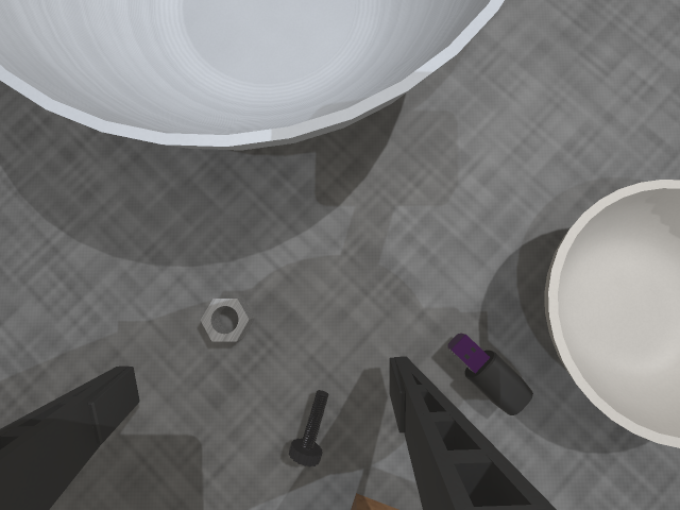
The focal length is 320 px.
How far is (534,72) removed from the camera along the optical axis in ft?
0.461

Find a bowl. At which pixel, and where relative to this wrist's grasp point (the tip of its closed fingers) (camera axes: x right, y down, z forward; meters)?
(623, 307), offset (0.136, -0.024, 0.010)

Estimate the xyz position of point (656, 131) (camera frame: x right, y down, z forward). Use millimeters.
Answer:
(133, -52, 137)

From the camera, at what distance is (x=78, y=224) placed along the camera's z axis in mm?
136

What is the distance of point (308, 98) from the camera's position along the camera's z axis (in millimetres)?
134

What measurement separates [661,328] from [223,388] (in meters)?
0.171

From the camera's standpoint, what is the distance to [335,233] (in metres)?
0.134

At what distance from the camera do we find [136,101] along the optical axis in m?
0.113

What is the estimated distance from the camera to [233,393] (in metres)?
0.128

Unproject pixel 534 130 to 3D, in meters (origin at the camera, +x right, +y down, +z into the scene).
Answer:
(0.083, -0.053, 0.138)

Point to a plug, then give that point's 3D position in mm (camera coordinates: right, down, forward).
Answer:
(492, 375), at (54, 43, 115)

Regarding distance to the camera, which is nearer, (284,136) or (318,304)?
(284,136)

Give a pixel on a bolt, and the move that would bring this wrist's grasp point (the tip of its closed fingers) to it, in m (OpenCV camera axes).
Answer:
(307, 445), offset (0.015, 0.025, 0.002)

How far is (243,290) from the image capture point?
0.434ft

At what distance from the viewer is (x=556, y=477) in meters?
0.123

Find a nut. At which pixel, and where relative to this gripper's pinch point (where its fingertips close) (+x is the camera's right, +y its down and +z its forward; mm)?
[216, 324], offset (-21, -17, 11)

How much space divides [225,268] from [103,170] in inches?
2.69

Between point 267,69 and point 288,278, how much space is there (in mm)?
89

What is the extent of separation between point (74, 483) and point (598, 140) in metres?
0.252

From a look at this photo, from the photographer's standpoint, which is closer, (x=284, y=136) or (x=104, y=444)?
(x=284, y=136)
